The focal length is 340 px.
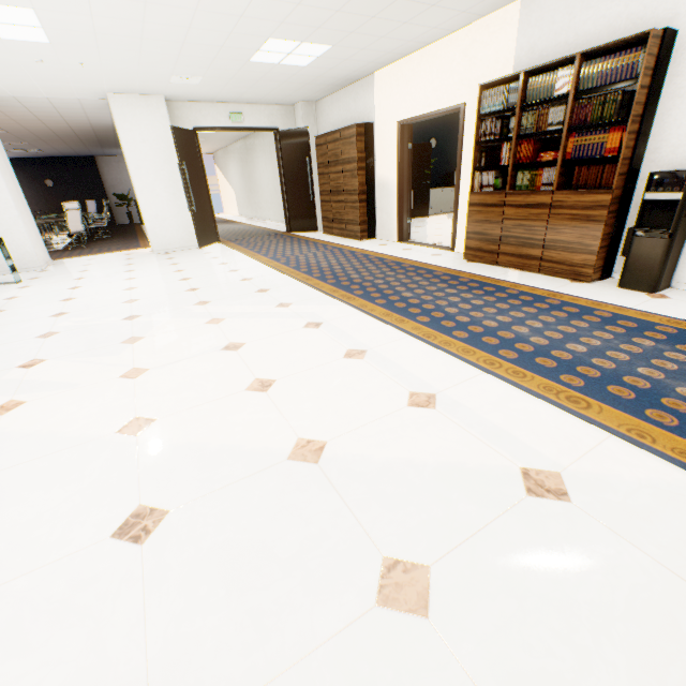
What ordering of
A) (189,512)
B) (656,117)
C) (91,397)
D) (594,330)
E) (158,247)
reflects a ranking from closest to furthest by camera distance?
(189,512) → (91,397) → (594,330) → (656,117) → (158,247)

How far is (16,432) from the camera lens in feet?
6.60

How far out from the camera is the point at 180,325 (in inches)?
136

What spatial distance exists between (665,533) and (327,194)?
8.34 m

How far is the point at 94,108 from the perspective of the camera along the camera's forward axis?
7547mm

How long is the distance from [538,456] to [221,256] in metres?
6.67

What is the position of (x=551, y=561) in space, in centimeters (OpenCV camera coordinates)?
(71, 74, 116)

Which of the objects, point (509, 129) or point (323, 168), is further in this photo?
point (323, 168)

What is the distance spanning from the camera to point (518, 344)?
259 centimetres

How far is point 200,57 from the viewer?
508cm

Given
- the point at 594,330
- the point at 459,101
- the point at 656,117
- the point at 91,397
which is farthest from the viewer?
the point at 459,101

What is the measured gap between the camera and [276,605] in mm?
1094

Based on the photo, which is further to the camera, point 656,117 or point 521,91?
point 521,91

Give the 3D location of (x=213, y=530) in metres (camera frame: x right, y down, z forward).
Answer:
(-0.51, 0.74, 1.35)

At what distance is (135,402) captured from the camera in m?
2.22

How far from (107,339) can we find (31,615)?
2631 millimetres

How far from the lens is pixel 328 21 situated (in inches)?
167

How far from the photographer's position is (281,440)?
5.91ft

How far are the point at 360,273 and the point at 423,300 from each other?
146 centimetres

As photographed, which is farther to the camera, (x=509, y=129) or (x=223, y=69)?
(x=223, y=69)

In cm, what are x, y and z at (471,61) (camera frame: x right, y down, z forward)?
(177, -389, 474)

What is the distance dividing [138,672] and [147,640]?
0.08 metres

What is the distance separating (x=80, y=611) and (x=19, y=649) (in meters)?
0.15
